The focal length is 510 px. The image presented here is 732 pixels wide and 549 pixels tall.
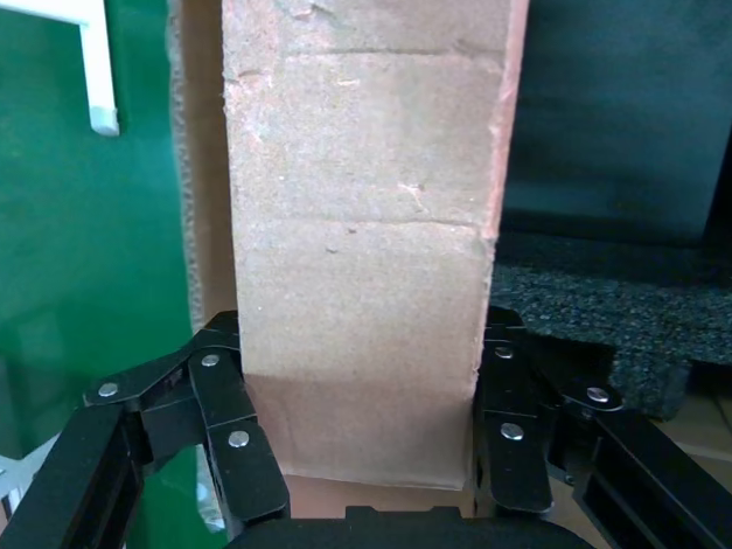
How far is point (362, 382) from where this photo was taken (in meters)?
0.119

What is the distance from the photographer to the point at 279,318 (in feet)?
0.381

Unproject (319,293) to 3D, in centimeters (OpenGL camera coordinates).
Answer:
(-1.1, -0.4, -11.4)

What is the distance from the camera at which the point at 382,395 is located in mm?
120

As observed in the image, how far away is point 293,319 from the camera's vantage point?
0.116 m

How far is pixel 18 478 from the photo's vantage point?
99.4 centimetres

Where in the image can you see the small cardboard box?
(362,262)

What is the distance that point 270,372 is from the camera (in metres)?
0.121

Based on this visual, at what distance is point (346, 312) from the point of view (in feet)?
0.376

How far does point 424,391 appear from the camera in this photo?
11.9 cm
